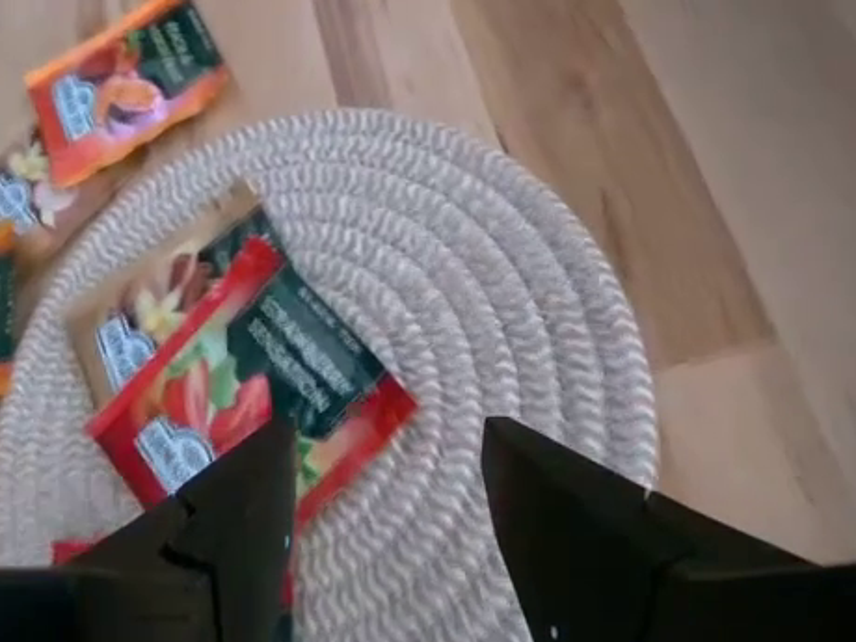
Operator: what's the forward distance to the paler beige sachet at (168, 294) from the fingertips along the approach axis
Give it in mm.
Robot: roughly 78 millimeters
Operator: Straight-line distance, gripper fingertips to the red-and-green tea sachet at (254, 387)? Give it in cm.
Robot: roughly 6.0 centimeters
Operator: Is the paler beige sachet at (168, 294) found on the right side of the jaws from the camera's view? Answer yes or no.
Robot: no
